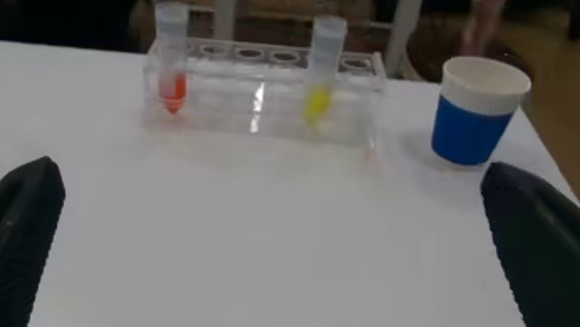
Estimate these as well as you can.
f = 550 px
Camera-to-yellow tube range? Write null for anything that's not in the picture.
536 millimeters.
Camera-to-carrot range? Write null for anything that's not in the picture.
null
I want to know how far the spot at pixel column 272, row 96 is from the spot at pixel column 317, row 148.
71 millimeters.
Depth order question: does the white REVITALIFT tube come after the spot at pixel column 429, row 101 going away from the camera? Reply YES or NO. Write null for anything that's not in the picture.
null
Depth of the spot at pixel column 329, row 175 from the viewer?
532 millimeters.
